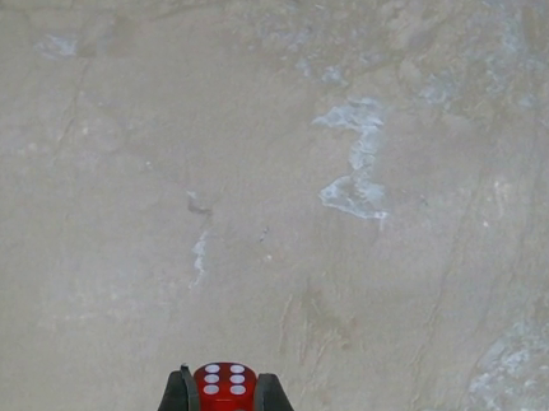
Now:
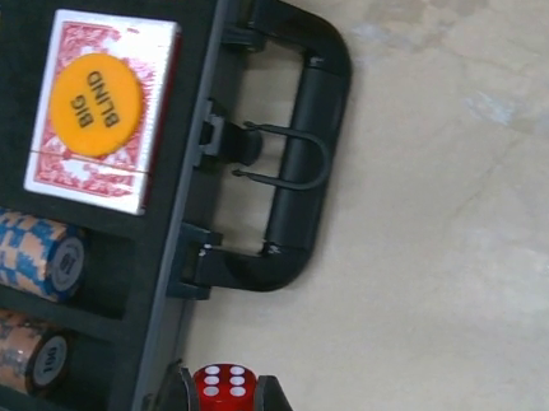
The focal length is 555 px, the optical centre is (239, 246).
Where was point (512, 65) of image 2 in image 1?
[63, 4]
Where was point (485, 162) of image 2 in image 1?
[69, 92]
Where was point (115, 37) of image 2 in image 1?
out of view
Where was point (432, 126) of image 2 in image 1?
[18, 77]
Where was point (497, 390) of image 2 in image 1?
[144, 287]
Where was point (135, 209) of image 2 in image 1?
out of view
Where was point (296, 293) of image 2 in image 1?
out of view
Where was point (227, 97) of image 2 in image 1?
out of view
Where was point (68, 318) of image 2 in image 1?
out of view
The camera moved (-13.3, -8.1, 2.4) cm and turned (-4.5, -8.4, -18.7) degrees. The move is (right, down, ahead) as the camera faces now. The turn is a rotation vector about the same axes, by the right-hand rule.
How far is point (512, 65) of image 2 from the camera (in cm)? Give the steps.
In image 1: (63, 4)
Lens distortion: small
Corrected for the turn = (63, 4) rotated by (4.5, 8.4, 18.7) degrees = (237, -74)
Disparity in x = 237 - 512 = -275 px
Pixels from centre = 237 - 239 = -2 px
Depth = (focal length × move right - pixels from centre × move ahead) / disparity = (555 × (-13.3) - (-2) × 2.4) / (-275) = (-7381.5 - (-4.8)) / (-275) = -7376.7 / (-275) = 26.8 cm
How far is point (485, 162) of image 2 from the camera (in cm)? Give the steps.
In image 1: (69, 92)
Lens distortion: small
Corrected for the turn = (69, 92) rotated by (4.5, 8.4, 18.7) degrees = (215, 16)
Disparity in x = 215 - 485 = -270 px
Pixels from centre = 215 - 239 = -24 px
Depth = (focal length × move right - pixels from centre × move ahead) / disparity = (555 × (-13.3) - (-24) × 2.4) / (-270) = (-7381.5 - (-57.6)) / (-270) = -7323.9 / (-270) = 27.1 cm
